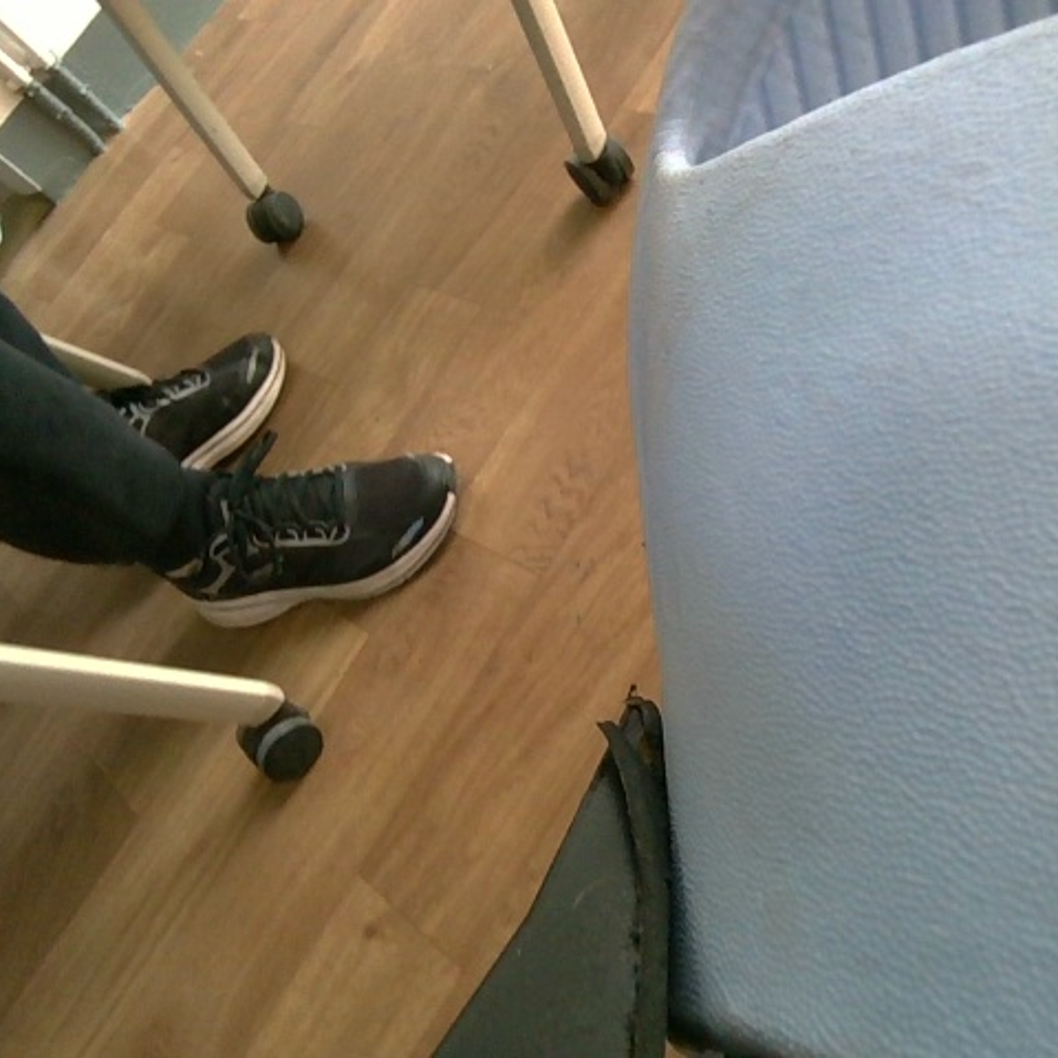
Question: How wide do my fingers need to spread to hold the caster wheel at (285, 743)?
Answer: 49 mm

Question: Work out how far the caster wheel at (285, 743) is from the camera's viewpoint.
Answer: 642 mm

